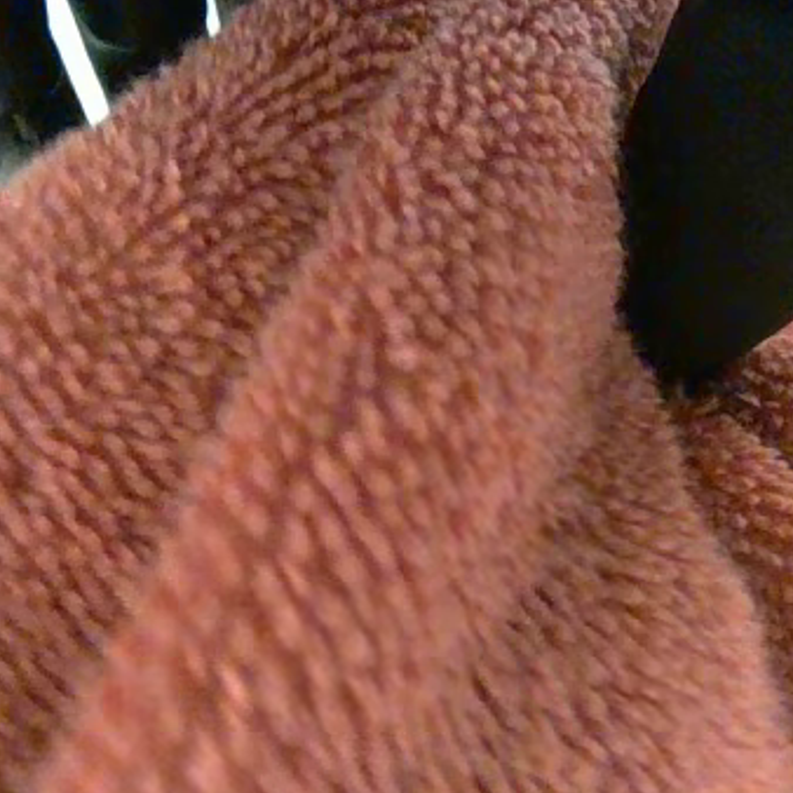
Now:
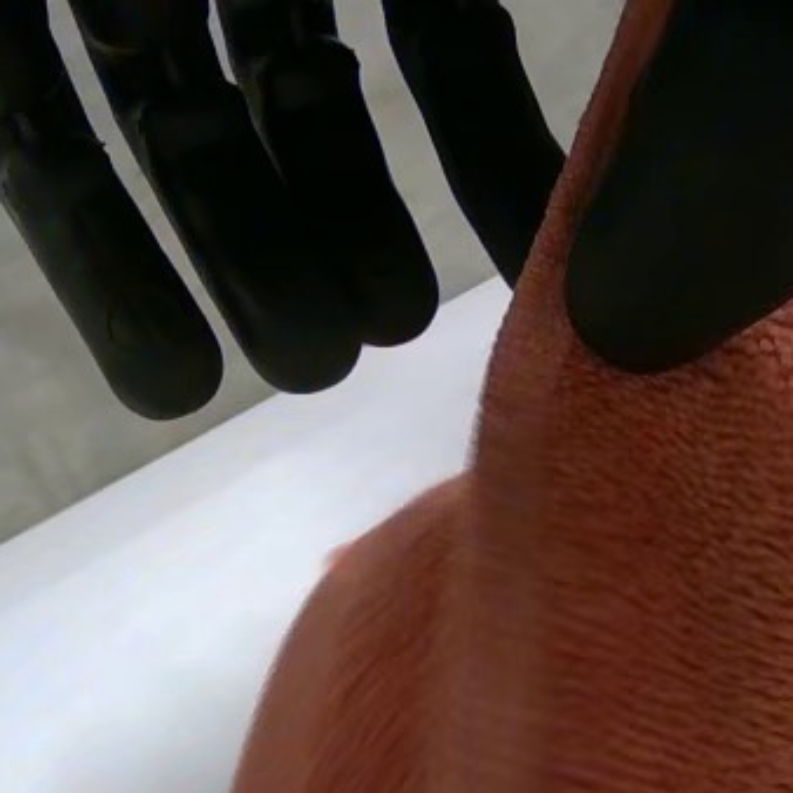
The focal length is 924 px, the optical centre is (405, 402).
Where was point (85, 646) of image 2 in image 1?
out of view
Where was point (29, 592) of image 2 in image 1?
out of view
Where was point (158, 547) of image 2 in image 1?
out of view
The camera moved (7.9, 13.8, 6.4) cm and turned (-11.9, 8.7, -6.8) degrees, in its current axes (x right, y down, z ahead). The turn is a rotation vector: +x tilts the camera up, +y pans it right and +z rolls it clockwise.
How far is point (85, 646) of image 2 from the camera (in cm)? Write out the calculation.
Same point in image 1: out of view, so can't triangulate
Estimated depth ≈ 29.3 cm
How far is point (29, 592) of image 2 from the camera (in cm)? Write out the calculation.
Same point in image 1: out of view, so can't triangulate
Estimated depth ≈ 39.0 cm
